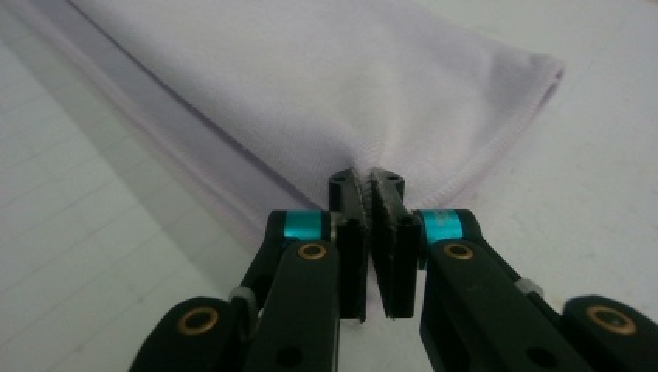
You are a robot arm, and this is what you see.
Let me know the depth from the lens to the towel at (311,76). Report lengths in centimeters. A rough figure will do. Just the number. 19
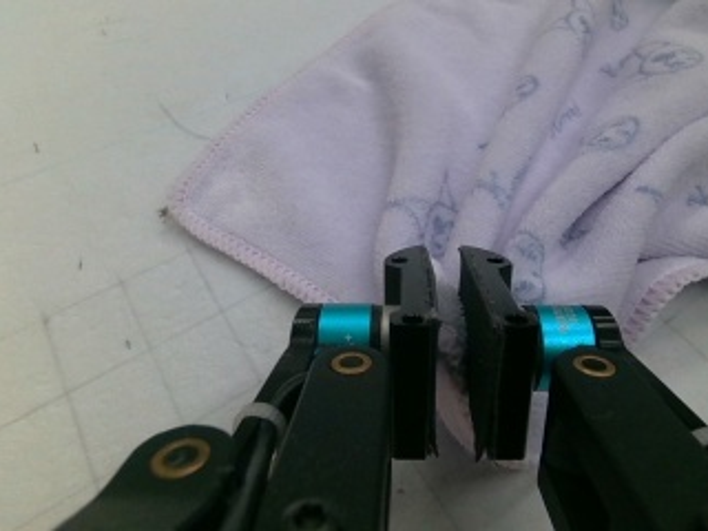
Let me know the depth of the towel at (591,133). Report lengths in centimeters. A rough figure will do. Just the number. 15
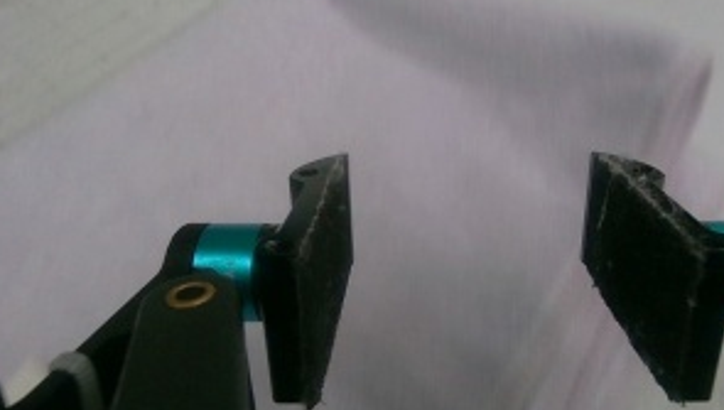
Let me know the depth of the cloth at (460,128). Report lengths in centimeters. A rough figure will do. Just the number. 19
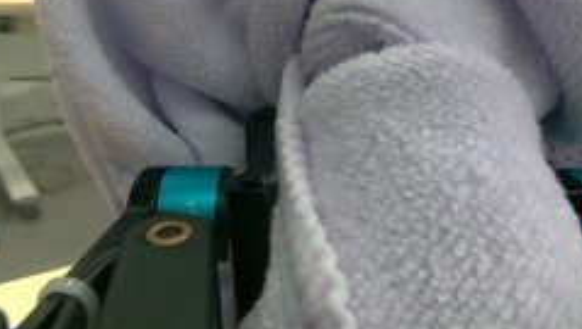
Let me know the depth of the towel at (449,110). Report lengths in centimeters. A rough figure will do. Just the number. 7
